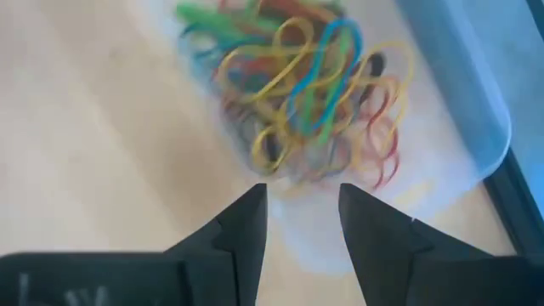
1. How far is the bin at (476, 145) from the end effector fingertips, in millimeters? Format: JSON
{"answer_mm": 224}
